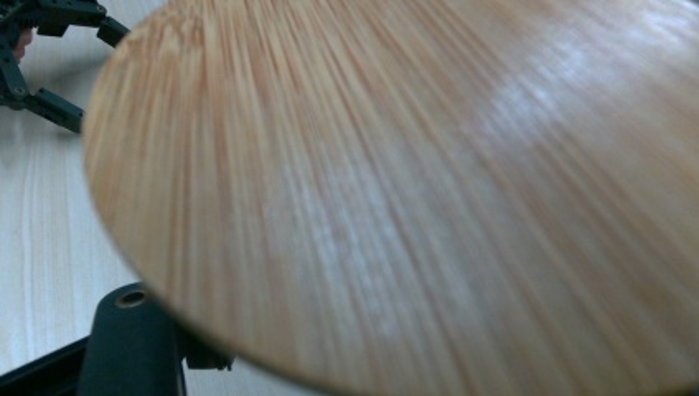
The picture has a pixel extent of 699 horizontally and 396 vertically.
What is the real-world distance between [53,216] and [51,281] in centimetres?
5.0

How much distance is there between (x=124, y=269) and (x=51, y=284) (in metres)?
0.041

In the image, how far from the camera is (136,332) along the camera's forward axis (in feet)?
0.216

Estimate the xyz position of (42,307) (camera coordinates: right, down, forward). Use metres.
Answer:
(-0.178, 0.064, 0.207)

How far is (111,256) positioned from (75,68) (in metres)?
0.221

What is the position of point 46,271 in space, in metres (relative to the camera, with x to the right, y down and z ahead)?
(-0.186, 0.046, 0.220)

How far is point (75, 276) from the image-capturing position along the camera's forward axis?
0.716 feet

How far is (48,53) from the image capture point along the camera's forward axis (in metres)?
0.348

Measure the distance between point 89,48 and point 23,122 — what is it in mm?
107

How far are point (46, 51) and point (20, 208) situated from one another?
19.5cm

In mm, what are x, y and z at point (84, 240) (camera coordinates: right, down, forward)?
(-173, 28, 233)

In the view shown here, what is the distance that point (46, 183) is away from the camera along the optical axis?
25.8 centimetres

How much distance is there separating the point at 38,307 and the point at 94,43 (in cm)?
27.8

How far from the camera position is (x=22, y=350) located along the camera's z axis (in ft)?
0.635

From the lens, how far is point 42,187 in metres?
0.256

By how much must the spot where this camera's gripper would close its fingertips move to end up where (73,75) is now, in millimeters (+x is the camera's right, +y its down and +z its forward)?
(-265, -120, 218)

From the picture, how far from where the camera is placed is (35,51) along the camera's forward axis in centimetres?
34.9

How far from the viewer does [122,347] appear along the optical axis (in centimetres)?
6.2

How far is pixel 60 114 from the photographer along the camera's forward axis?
26.2cm
